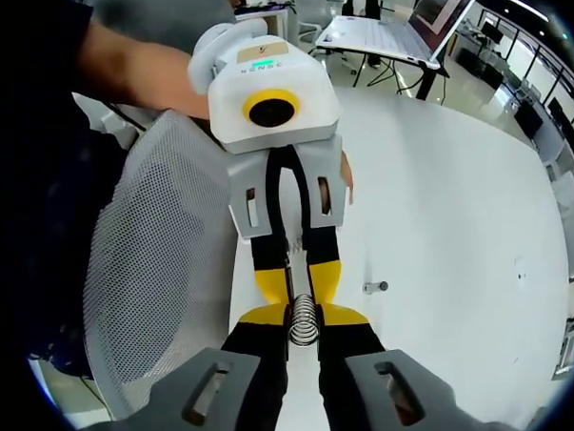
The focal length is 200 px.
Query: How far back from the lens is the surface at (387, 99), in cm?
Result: 39.8
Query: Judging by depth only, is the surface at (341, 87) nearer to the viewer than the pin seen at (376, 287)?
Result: no
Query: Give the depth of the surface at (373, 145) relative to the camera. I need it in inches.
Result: 13.3
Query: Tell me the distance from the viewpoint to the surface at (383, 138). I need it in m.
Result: 0.345
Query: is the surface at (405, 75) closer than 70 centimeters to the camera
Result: no
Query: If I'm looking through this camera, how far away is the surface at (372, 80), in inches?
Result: 62.4
